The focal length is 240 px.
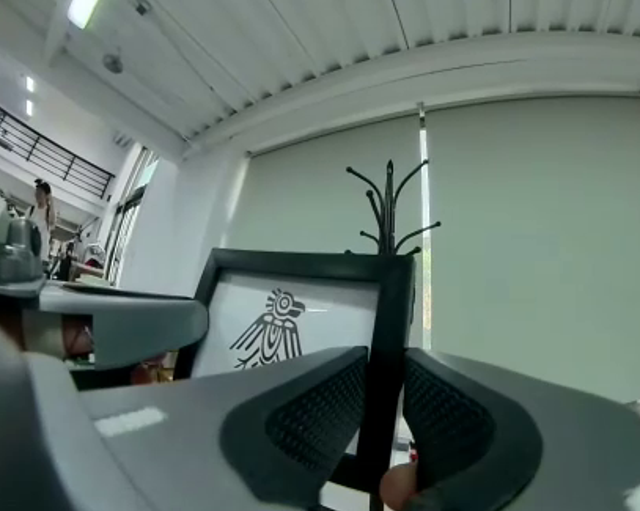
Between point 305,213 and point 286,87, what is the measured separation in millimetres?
1139

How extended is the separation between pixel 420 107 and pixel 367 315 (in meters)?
1.71

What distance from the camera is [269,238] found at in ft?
6.04

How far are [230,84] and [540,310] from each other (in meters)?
2.75

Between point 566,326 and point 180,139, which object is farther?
point 180,139

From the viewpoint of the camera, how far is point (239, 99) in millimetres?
2004

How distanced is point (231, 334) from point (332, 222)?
1.42m

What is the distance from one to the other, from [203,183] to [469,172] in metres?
2.37

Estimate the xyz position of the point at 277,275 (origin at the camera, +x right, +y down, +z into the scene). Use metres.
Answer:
(-0.025, 0.012, 0.146)

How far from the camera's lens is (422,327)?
1096 mm

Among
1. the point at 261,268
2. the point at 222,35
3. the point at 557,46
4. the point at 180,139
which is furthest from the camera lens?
the point at 180,139

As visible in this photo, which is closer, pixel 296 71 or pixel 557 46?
pixel 557 46

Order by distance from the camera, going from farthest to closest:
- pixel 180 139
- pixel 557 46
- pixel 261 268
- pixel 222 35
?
pixel 180 139
pixel 222 35
pixel 557 46
pixel 261 268

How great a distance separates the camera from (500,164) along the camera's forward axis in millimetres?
991

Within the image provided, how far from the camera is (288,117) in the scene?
6.127 ft

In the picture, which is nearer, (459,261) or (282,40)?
(459,261)

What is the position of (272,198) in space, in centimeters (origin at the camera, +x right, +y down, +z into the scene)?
(-39.2, -45.1, 193.7)

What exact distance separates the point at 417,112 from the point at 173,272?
2507mm

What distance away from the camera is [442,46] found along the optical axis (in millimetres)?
1055

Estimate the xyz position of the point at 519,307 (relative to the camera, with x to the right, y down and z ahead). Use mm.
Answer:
(898, 272, 838)

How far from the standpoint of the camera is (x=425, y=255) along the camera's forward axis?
1.16m

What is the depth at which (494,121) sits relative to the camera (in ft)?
3.42

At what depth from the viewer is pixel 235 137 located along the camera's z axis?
2.26m
